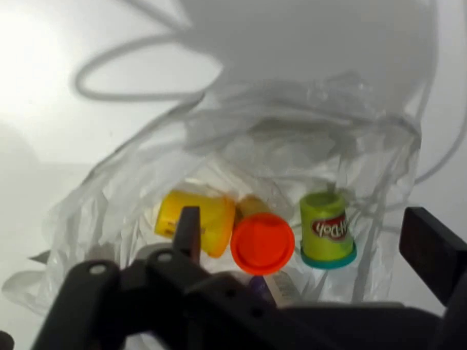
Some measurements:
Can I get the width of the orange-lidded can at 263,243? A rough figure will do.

Around 0.05m.

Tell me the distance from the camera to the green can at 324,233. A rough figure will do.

Around 0.32m.

